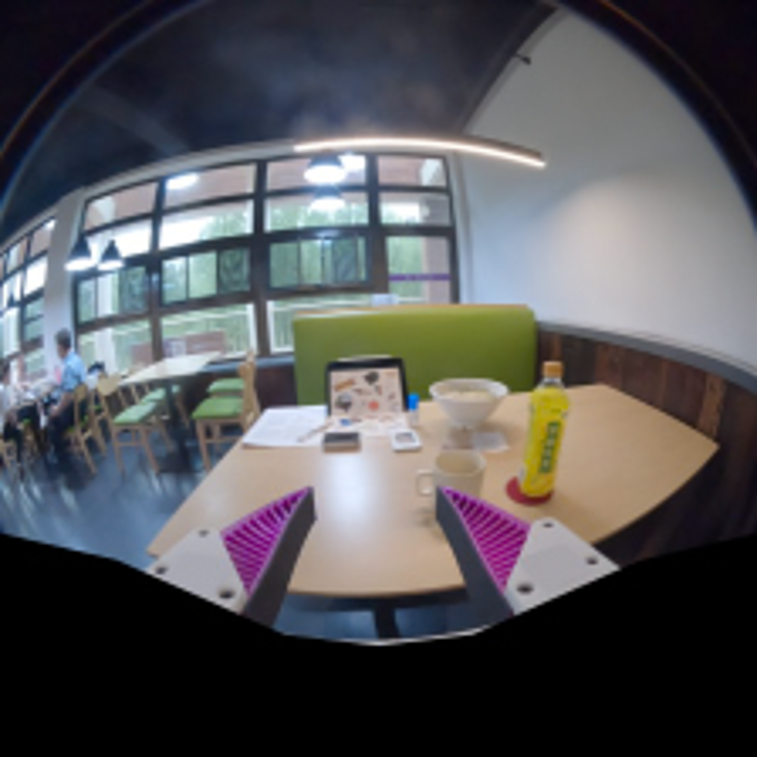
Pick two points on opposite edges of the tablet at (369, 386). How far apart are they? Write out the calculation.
Actual span ≈ 22.6 cm
Opposite edges: (329, 386), (403, 386)
Span in the image = 403 - 329 = 74 px
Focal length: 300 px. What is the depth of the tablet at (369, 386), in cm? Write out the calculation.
Depth = focal length · actual span / span in the image = 300 · 22.6 / 74 = 91.6 cm
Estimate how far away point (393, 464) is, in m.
0.578
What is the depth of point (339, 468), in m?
0.567
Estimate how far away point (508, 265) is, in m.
2.219
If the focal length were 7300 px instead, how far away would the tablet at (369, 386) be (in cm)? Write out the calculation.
Depth = focal length · actual span / span in the image = 7300 · 22.6 / 74 = 2229.5 cm
